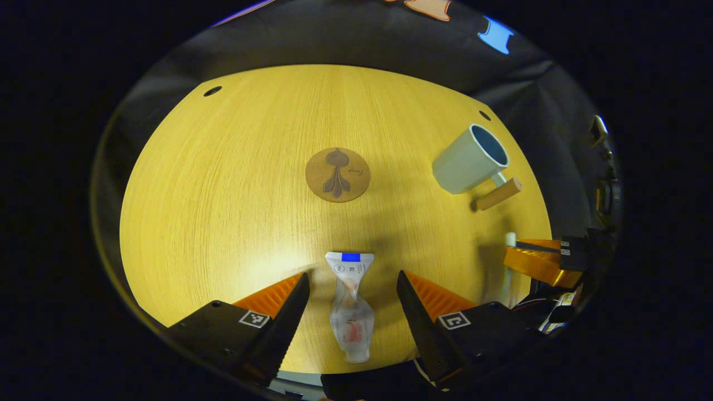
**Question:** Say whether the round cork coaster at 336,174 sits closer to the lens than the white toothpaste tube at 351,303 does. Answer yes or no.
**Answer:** No

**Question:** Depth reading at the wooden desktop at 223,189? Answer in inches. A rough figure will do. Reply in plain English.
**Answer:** I'd estimate 7 inches.

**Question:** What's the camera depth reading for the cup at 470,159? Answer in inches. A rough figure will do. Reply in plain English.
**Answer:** Around 7 inches.

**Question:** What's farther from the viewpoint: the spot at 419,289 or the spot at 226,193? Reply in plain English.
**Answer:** The spot at 226,193 is deeper.

